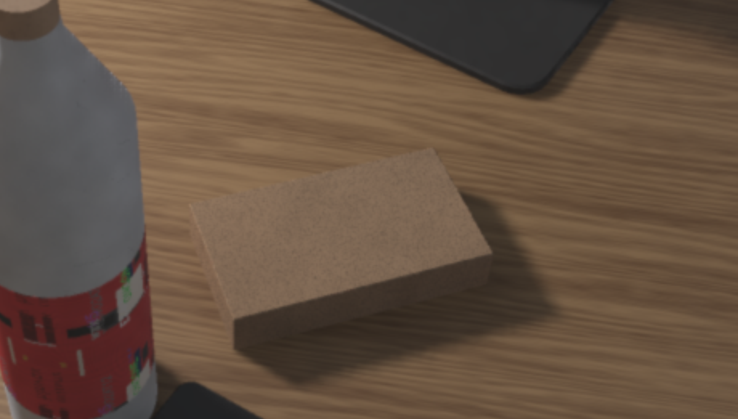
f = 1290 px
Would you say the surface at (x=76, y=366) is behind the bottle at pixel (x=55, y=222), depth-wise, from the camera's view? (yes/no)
yes

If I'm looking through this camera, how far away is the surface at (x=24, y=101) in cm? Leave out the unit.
54.3

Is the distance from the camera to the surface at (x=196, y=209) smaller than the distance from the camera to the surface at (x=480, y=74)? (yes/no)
yes

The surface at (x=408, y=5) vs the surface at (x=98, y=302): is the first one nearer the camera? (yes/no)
no

